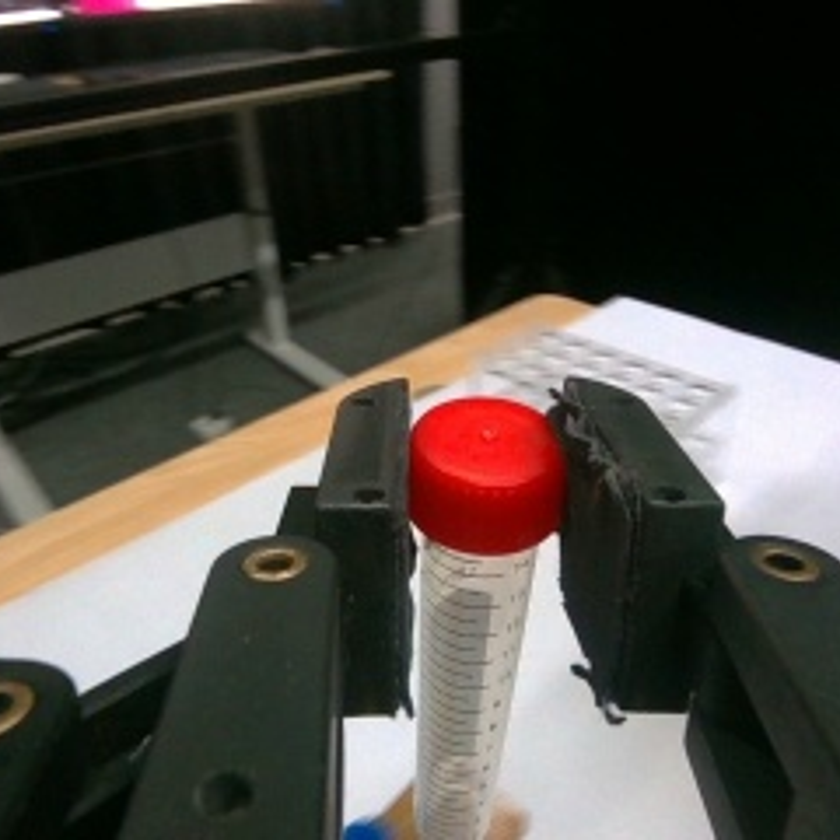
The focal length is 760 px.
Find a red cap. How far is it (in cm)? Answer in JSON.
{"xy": [488, 481], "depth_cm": 8.8}
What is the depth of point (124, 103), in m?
1.162
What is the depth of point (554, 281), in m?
1.515
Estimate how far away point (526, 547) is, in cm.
9.3
